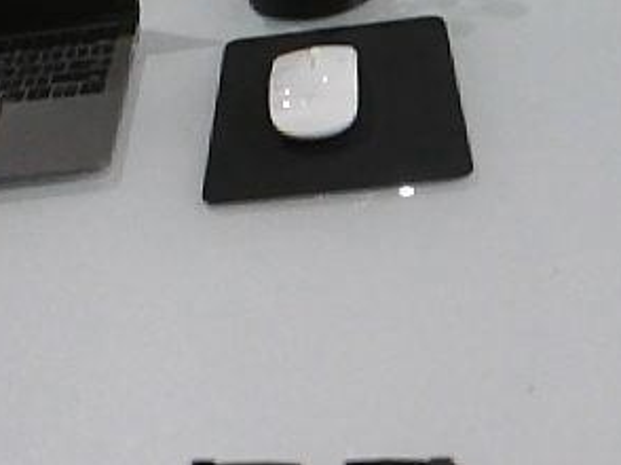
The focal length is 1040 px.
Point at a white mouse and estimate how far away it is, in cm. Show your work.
Position in the image: (315, 81)
Edges: (269, 91), (358, 91)
Size in pixels = 358 - 269 = 89 px
Real size ~ 5.8 cm
Depth = focal length * real size / size in pixels = 1040 * 5.8 / 89 = 67.8 cm
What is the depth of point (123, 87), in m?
0.73
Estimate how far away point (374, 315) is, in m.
0.53
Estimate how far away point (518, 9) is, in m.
0.76
